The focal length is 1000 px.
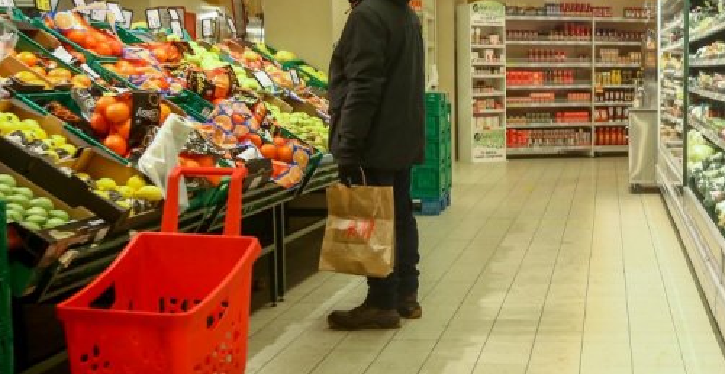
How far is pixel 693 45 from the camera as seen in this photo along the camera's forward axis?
25.4 ft

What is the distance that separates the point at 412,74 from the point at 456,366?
1.40 m

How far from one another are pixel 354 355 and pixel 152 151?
1.25 meters

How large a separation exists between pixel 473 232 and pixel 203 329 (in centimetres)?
556

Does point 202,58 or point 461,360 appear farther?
point 202,58

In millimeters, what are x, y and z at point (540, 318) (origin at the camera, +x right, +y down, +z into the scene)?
(886, 654, 4969)

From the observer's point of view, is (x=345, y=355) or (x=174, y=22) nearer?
(x=345, y=355)

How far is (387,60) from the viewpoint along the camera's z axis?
15.3 feet

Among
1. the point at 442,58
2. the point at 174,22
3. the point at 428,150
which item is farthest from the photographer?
the point at 442,58

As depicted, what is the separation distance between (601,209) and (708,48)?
2.65 metres

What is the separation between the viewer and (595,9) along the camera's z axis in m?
15.2

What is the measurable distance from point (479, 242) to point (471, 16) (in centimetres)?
729

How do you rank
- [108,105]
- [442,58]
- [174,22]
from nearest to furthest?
[108,105], [174,22], [442,58]

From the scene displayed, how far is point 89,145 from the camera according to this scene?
393cm

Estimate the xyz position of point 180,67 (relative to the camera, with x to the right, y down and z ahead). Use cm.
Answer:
(-107, -70, 584)

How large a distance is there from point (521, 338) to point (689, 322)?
0.87 meters

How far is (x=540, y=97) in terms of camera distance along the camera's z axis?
15.0 m

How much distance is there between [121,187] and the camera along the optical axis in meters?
3.85

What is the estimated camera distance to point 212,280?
2.68m

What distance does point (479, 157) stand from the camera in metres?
14.3

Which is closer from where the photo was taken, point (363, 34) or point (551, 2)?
point (363, 34)

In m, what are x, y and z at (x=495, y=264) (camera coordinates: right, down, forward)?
(0.85, 0.50, 6.39)

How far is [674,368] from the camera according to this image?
406cm
